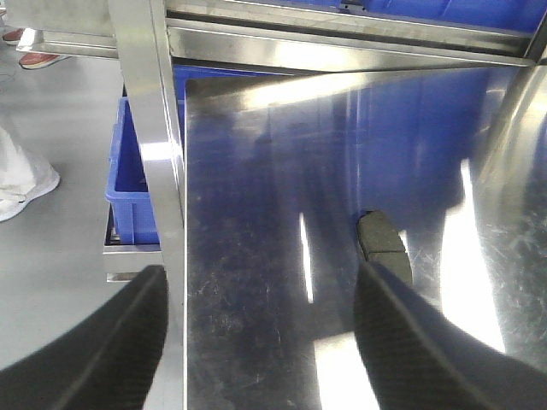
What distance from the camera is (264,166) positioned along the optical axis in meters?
0.466

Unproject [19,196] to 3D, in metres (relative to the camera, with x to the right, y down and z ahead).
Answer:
(-0.830, 0.037, 1.449)

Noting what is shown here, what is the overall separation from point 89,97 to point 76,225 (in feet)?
2.036

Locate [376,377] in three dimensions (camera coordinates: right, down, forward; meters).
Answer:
(0.028, 0.047, 0.104)

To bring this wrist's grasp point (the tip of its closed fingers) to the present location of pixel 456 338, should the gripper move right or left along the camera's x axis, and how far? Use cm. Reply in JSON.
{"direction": "right", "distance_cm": 3.7}

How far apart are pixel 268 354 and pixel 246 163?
218 mm

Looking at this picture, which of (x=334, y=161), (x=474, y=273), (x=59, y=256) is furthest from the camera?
(x=59, y=256)

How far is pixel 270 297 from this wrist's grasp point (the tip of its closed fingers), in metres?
0.233

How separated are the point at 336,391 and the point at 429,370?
9.59 inches

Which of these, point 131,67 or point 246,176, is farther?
point 131,67

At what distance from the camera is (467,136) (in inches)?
20.51

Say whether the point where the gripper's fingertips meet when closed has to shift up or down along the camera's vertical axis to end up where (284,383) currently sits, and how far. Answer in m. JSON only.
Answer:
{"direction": "down", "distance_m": 0.108}

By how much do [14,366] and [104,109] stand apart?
6.065ft

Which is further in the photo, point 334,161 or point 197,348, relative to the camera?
point 334,161

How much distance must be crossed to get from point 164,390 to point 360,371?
37.30 inches

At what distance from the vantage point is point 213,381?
0.296 meters

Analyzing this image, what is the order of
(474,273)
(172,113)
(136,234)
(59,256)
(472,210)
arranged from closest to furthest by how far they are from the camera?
(474,273), (472,210), (172,113), (136,234), (59,256)

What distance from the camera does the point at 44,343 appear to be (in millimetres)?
1190

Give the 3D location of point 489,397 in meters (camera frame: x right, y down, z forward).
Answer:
(0.032, 0.030, 0.061)

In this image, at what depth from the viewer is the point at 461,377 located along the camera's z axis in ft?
0.220

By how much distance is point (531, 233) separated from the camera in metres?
0.406

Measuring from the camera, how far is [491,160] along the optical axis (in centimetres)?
48.7

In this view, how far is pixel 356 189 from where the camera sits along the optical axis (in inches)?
17.45

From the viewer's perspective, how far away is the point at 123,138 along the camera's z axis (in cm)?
101.7

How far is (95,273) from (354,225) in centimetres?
116.0

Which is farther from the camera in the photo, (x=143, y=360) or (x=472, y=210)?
(x=472, y=210)

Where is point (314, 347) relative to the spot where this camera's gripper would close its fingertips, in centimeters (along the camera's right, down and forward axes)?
(3.8, 9.0, 19.6)
